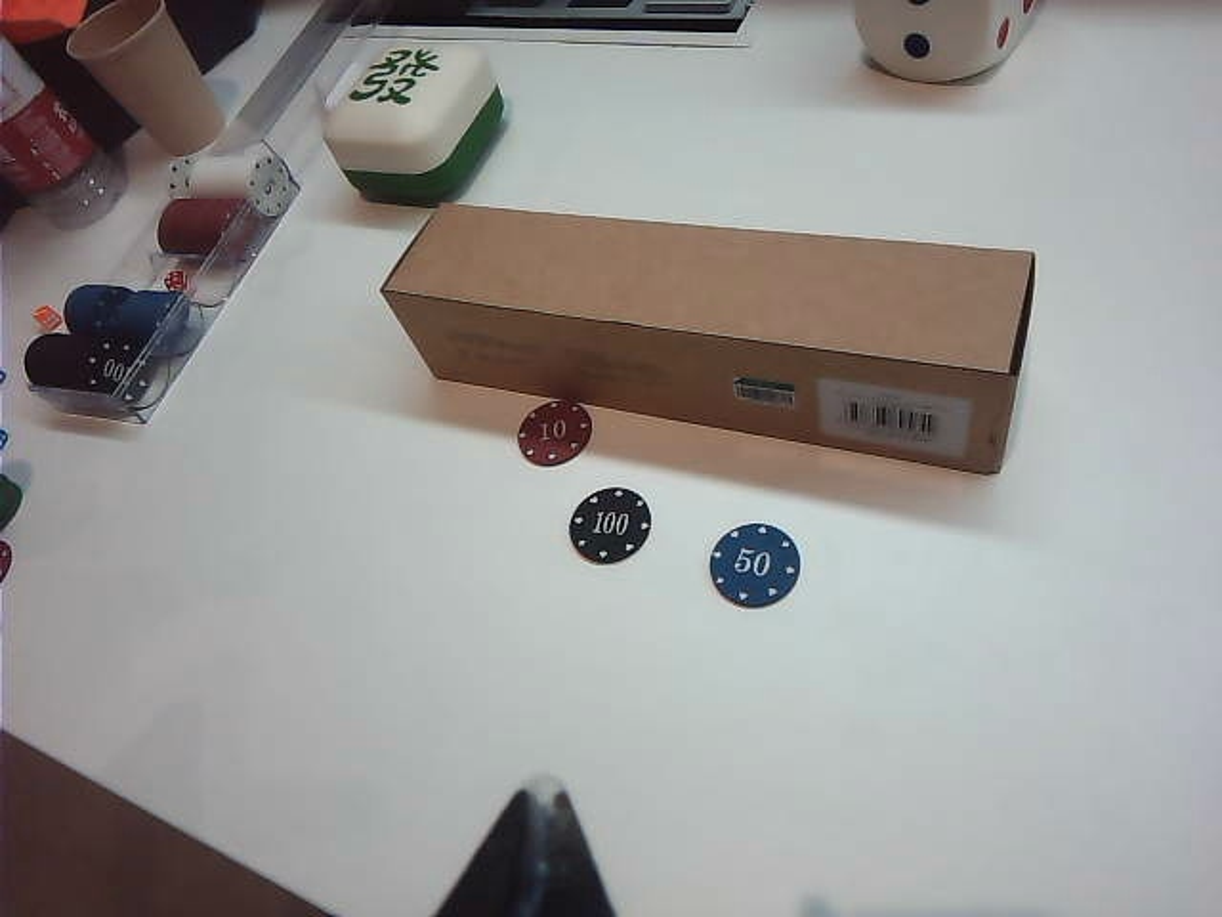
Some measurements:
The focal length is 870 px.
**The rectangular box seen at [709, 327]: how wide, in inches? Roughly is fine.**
4

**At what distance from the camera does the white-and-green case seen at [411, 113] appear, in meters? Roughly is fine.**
0.52

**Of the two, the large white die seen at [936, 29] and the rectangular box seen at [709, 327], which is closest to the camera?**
rectangular box

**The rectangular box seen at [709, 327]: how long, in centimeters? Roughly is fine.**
29

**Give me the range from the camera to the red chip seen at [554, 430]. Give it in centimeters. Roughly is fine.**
44

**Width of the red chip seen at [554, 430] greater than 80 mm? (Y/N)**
N

